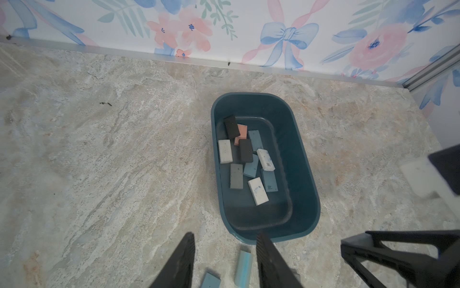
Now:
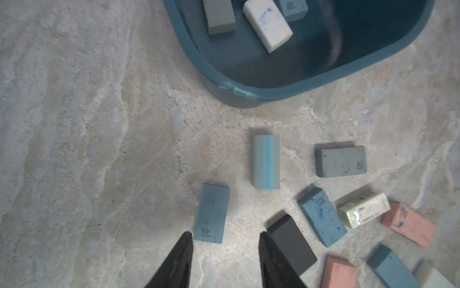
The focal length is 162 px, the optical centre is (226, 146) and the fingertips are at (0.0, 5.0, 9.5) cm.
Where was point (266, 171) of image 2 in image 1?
[243, 275]
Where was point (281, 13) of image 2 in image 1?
[264, 189]
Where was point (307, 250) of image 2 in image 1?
out of view
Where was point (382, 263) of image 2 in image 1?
out of view
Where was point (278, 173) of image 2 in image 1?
[249, 278]
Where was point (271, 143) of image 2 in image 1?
[248, 258]
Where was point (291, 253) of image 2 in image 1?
out of view
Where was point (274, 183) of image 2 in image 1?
[246, 284]
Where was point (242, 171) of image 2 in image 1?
[229, 270]
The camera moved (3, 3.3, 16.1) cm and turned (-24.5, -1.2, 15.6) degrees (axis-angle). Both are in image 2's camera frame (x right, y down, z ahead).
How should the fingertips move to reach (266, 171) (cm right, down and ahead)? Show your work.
Same point in image 1: (243, 275)
Lens distortion: small
Corrected for the turn = (243, 275) rotated by (24.5, 1.2, -15.6) degrees = (262, 180)
Shift in y = 180 - 171 = 9 px, too small to triangulate
Depth: about 13.5 cm
Right of the camera = (x - centre x) * depth / focal length = (266 - 226) * 13.5 / 162 = 3.3 cm
Down from the camera = (y - centre y) * depth / focal length = (171 - 146) * 13.5 / 162 = 2.1 cm
Offset = (right, down, depth) - fingertips = (3.3, 2.1, 13.5) - (0.0, 5.0, 9.5) = (3.3, -2.9, 4.0) cm
Between the fingers? no
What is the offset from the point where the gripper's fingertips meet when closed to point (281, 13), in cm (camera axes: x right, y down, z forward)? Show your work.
Same point in image 1: (264, 189)
Lens distortion: small, but non-square pixels can throw off triangulation
Depth: about 14.7 cm
Right of the camera: about 5.0 cm
Down from the camera: about -11.3 cm
Offset = (right, down, depth) - fingertips = (5.0, -11.3, 14.7) - (0.0, 5.0, 9.5) = (5.0, -16.3, 5.2) cm
Between the fingers? no
